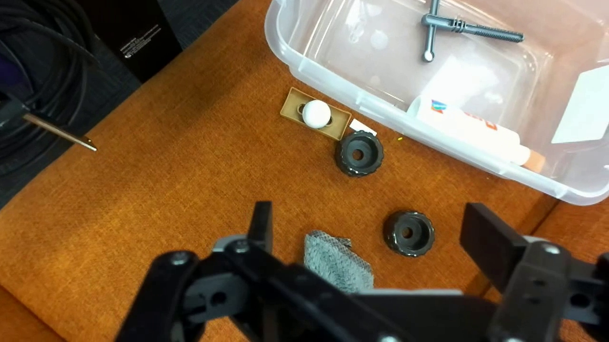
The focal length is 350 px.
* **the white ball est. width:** 3.7 cm
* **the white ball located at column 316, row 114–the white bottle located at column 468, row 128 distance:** 18.6 cm
